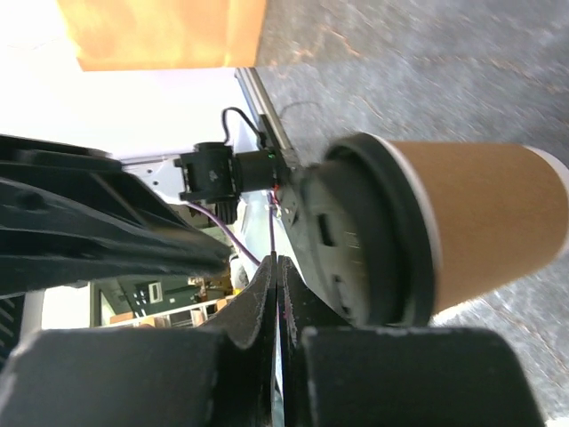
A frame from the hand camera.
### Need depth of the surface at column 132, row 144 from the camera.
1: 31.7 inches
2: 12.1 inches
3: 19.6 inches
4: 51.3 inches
1

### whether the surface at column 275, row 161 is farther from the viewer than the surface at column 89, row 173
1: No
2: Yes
2

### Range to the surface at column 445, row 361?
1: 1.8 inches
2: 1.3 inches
2

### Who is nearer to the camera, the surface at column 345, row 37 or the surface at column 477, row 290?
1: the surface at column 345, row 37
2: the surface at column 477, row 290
2

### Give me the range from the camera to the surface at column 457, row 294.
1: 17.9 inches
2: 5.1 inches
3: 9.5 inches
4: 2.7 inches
2

